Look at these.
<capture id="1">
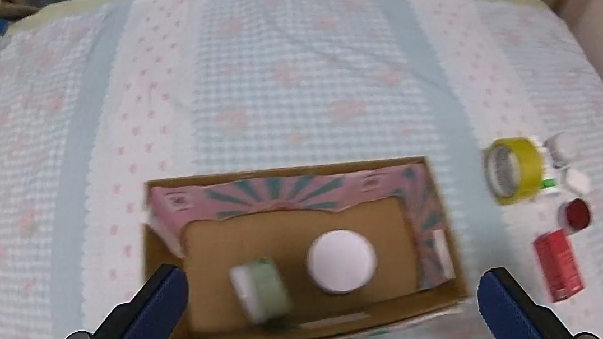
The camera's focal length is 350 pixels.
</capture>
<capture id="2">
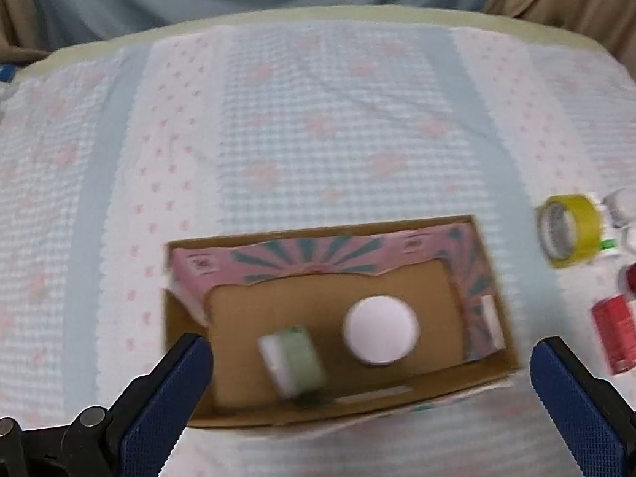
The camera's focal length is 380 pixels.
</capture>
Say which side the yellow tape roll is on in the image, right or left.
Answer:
right
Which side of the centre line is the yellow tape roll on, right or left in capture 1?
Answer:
right
